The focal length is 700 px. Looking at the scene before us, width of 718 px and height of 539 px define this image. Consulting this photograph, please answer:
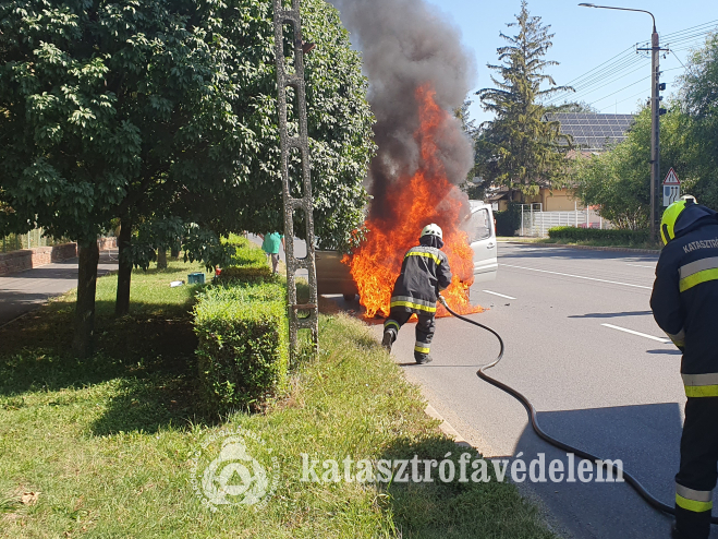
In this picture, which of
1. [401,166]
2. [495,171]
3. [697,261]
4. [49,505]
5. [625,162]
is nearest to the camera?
[697,261]

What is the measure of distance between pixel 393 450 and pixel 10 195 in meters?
4.31

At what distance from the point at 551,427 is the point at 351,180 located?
156 inches

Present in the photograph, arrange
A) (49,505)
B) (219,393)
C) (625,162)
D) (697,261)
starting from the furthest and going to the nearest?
(625,162)
(219,393)
(49,505)
(697,261)

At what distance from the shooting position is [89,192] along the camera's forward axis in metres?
6.47

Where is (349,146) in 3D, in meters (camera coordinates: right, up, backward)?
(-0.10, 1.39, -7.96)

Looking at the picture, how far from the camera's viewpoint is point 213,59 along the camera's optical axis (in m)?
6.53

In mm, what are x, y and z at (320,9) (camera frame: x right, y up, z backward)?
(-430, 2991, -8067)

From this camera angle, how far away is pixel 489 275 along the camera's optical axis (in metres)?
11.9

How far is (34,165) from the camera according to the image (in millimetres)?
6257

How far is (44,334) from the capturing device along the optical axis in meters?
9.79

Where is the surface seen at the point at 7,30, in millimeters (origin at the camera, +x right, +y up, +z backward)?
(-3072, 2100, -6343)

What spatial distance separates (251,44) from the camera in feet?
23.1

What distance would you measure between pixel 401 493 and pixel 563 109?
52.5 m

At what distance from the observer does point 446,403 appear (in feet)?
20.6

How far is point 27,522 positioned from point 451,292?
801 centimetres

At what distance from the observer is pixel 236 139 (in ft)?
21.6

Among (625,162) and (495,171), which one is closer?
(625,162)

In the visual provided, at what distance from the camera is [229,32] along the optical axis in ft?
22.7

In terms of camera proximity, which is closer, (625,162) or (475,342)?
(475,342)

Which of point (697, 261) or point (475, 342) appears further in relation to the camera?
point (475, 342)

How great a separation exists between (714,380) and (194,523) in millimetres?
2748

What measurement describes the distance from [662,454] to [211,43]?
529 centimetres
